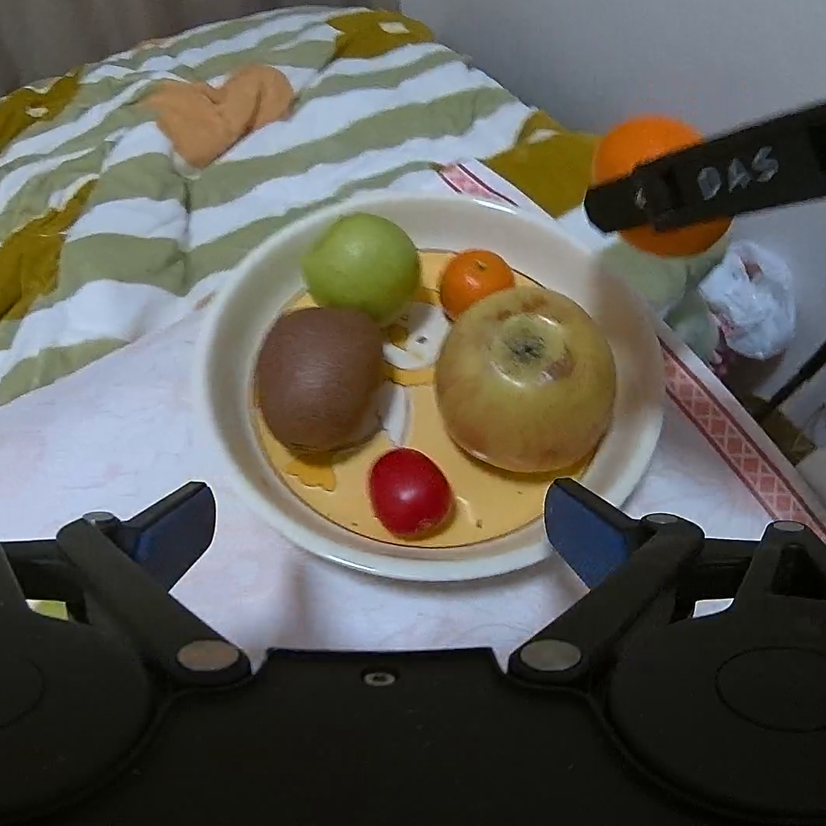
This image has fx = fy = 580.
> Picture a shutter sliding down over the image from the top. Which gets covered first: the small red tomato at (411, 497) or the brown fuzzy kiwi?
The brown fuzzy kiwi
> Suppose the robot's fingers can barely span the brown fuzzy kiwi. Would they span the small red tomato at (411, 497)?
Yes
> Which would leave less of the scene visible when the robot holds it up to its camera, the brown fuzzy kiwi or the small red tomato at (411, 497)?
The brown fuzzy kiwi
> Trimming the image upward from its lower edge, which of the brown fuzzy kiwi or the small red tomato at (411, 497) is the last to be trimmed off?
The brown fuzzy kiwi
